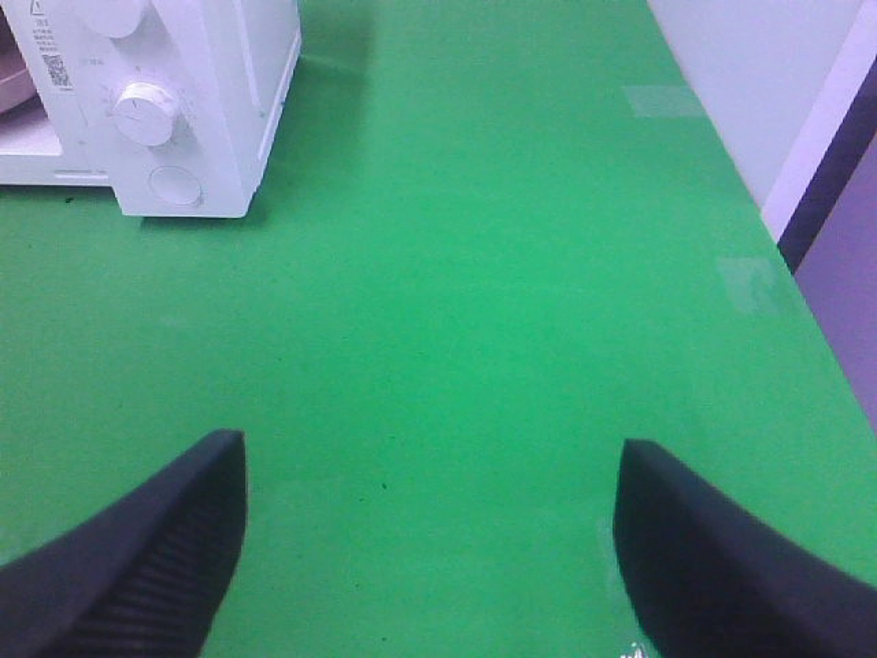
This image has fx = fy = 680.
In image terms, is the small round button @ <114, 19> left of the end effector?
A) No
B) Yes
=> B
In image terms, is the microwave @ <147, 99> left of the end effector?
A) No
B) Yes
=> B
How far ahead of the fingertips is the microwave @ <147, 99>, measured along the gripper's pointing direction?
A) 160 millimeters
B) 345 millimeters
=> B
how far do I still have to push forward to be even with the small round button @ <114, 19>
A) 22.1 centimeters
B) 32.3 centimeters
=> B
